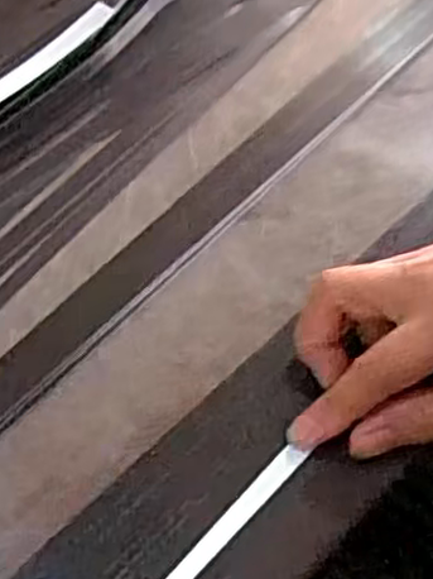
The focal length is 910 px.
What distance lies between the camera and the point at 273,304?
1.307 feet

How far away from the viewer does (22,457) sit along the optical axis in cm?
35.6

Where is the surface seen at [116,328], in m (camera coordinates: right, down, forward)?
(-0.043, 0.017, 0.392)

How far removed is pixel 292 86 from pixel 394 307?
180 mm

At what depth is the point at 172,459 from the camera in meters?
0.356

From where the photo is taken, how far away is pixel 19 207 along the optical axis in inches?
17.09

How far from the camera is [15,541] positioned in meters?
0.337

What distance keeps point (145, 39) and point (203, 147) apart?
8.3cm

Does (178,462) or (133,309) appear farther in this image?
(133,309)

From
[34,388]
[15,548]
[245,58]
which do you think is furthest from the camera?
[245,58]

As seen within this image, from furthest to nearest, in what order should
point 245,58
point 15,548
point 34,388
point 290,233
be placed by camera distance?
point 245,58
point 290,233
point 34,388
point 15,548

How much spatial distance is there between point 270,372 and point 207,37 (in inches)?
8.55

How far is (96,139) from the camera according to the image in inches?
17.94

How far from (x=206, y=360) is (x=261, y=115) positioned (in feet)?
0.491

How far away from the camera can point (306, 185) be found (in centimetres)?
44.1

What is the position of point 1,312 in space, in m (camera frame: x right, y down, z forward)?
(-0.094, 0.010, 0.397)

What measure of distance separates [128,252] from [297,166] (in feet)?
0.319

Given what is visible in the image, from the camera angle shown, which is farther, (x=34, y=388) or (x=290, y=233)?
(x=290, y=233)

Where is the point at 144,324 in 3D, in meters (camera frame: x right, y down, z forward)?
(-0.031, 0.015, 0.393)

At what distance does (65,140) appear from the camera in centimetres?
45.6

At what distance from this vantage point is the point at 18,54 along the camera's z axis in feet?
1.613

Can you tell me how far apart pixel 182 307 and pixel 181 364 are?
2.9 centimetres
